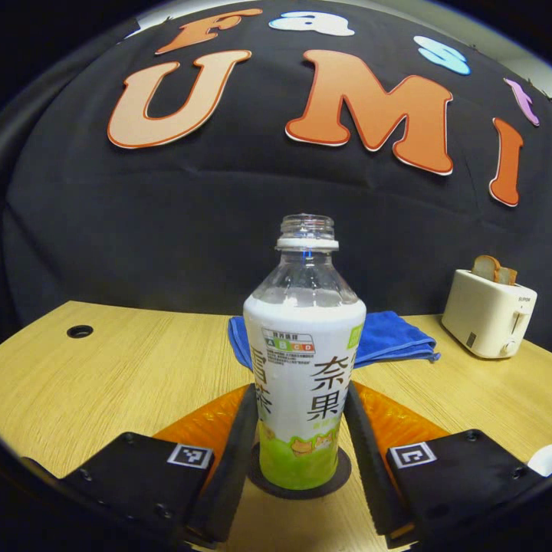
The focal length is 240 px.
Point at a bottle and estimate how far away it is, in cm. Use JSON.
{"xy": [304, 309], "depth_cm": 9.6}
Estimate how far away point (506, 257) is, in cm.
57.2
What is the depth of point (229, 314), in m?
0.521
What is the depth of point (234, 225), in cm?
44.3
